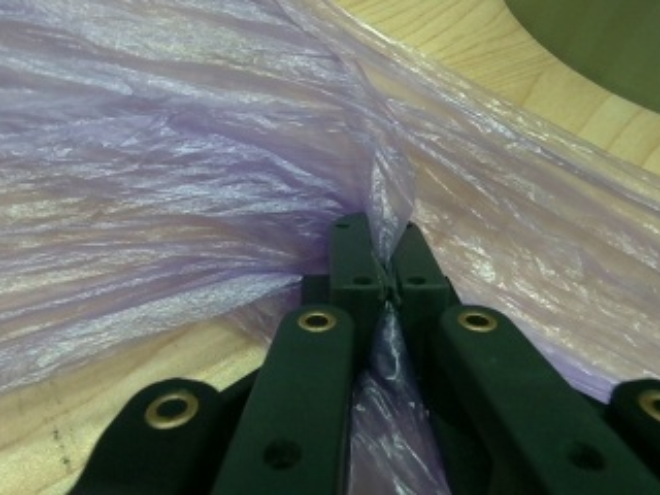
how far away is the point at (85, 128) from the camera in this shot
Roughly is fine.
about 13 centimetres
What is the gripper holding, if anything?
The gripper is pinching a thin, crinkled sheet of see-through purple plastic, which looks like a bag.
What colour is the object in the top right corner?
Olive green
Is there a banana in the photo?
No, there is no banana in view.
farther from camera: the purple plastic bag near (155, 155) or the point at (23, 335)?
the purple plastic bag near (155, 155)
